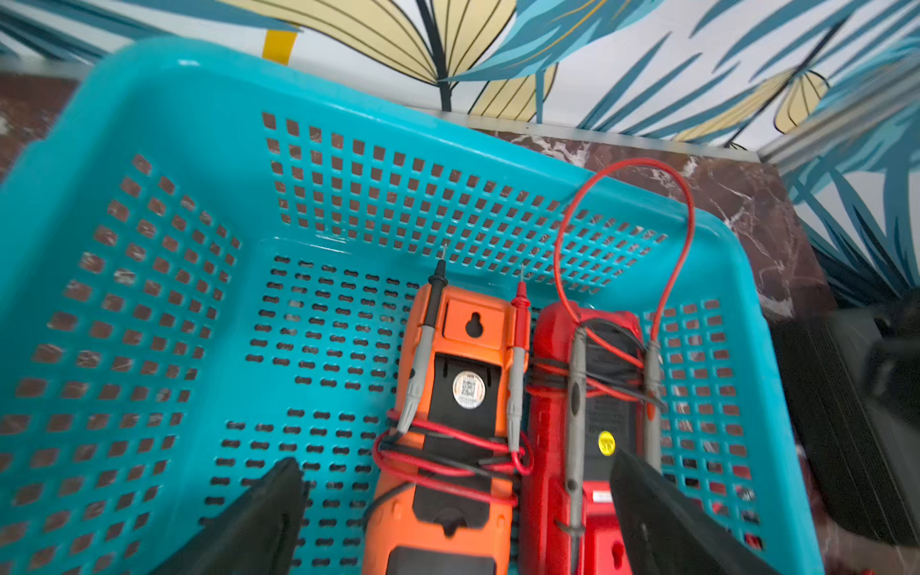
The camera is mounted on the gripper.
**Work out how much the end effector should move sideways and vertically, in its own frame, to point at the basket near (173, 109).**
It's 12.4 cm to the left and 8.9 cm up in the gripper's frame.

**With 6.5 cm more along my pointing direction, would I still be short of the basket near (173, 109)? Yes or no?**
Yes.

